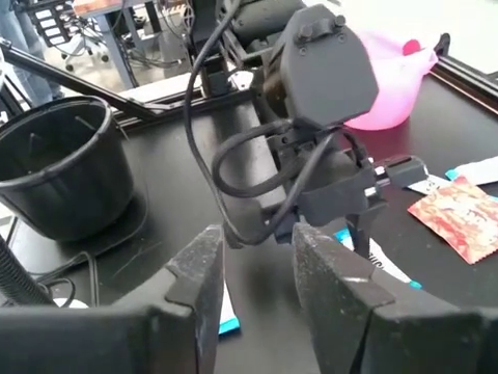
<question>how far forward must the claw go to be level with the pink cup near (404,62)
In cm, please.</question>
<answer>About 34.2 centimetres along the axis.</answer>
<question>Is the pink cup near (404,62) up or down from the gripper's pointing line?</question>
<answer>To aim directly at the pink cup near (404,62), the end effector must shift, in its own frame, up.</answer>
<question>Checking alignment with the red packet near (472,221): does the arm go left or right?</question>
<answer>Right.</answer>
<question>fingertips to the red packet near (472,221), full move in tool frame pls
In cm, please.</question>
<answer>Move the gripper 24.4 centimetres to the right, 10.1 centimetres down and 21.5 centimetres forward.</answer>
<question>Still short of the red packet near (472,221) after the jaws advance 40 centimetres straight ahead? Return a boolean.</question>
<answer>False</answer>
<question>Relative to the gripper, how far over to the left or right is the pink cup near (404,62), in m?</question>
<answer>I'd say 0.207 metres to the right.</answer>
